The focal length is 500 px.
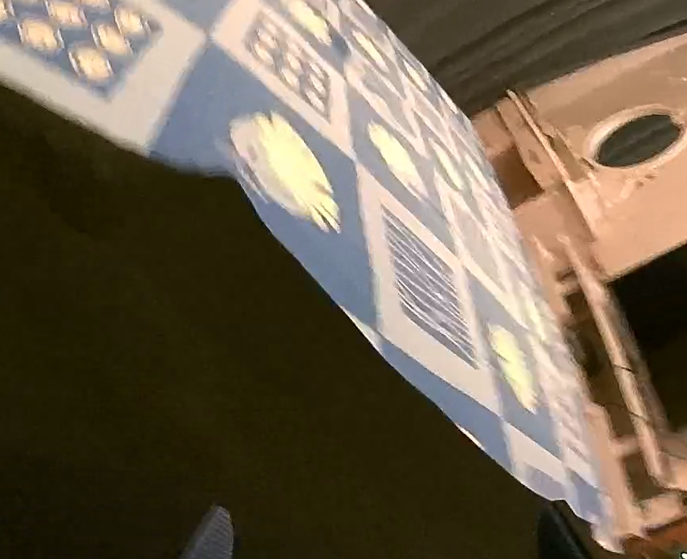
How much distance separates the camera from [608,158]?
8.904 ft

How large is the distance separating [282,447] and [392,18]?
312.5 cm

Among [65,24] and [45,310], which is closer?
[45,310]

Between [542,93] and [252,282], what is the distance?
3.455m

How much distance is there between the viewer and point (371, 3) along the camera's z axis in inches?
107.71

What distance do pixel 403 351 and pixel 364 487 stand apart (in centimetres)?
17.7

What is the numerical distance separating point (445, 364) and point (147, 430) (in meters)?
0.358

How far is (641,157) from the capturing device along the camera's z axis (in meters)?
2.560

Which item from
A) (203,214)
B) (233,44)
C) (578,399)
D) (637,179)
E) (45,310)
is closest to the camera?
(45,310)

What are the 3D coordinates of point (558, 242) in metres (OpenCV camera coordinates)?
(1.074, -0.219, 2.324)

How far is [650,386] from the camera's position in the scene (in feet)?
5.466

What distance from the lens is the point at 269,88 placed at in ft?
1.639

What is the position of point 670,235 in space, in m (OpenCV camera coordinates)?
(1.679, -0.314, 2.167)

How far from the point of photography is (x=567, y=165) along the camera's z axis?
2.656m

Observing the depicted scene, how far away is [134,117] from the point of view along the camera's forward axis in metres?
0.304

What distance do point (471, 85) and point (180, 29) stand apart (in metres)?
3.084

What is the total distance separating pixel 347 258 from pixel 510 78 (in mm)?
3184

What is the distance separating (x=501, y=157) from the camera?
9.061 feet

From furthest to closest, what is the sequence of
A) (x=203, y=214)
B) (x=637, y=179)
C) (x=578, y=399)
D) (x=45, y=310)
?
(x=637, y=179), (x=578, y=399), (x=203, y=214), (x=45, y=310)

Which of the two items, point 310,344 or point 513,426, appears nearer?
point 310,344

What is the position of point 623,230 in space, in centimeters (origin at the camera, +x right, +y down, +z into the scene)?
(149.2, -33.2, 236.5)

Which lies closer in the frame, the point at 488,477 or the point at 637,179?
the point at 488,477

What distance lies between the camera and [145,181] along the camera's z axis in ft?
0.814
